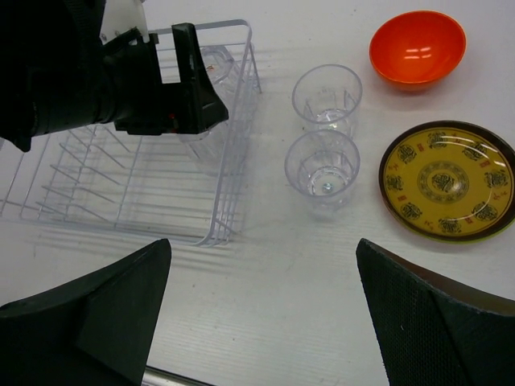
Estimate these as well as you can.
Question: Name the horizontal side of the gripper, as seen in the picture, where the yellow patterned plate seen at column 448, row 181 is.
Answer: right

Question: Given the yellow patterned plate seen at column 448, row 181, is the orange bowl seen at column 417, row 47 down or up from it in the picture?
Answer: up

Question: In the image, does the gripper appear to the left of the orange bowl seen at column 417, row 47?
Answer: yes

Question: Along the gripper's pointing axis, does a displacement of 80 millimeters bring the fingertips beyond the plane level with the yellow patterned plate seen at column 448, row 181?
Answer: no

